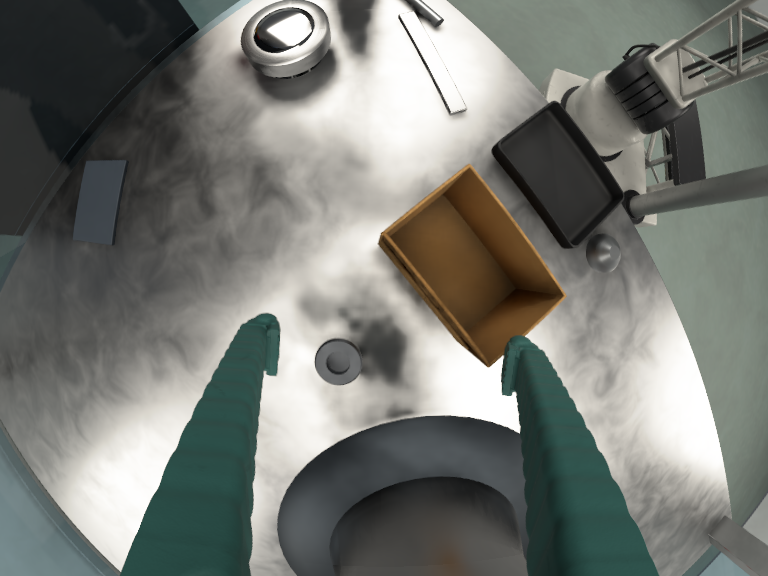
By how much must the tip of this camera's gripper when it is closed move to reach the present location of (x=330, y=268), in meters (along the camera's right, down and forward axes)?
(-0.068, -0.078, 0.107)

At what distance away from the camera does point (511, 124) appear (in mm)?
403

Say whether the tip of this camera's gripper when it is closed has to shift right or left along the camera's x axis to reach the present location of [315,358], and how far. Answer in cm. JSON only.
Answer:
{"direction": "left", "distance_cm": 8.6}

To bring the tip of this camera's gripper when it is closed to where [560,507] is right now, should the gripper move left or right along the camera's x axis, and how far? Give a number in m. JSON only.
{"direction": "right", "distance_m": 0.039}

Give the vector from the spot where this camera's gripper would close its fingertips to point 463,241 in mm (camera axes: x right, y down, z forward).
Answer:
(86, -109, 108)

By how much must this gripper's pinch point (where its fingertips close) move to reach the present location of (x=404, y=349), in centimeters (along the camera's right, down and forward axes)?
(1.7, 1.7, 11.6)

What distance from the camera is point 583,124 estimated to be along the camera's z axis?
65.1cm

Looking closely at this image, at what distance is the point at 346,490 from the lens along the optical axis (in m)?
0.401

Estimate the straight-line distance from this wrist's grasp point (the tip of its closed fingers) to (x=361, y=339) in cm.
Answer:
11.8

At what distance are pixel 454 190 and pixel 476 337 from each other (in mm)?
159

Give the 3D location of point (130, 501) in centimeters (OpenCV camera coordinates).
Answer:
(-42.6, 35.9, 41.2)

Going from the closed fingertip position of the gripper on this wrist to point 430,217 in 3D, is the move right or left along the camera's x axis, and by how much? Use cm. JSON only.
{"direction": "right", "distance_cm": 4.7}

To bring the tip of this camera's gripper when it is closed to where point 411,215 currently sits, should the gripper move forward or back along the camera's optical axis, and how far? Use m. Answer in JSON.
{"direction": "forward", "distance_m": 0.030}

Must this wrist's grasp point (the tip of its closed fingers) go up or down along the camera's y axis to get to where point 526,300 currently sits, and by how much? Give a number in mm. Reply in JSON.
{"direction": "up", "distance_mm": 42}

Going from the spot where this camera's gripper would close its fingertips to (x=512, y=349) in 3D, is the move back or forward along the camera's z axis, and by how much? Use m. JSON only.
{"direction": "back", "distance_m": 0.043}

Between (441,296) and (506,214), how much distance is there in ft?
0.473

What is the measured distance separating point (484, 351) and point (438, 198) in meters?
0.184

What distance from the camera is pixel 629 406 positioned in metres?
0.433

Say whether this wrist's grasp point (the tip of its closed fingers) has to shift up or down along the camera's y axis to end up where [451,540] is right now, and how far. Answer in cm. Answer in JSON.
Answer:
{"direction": "down", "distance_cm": 21.1}

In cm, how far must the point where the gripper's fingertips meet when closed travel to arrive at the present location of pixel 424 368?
13.2
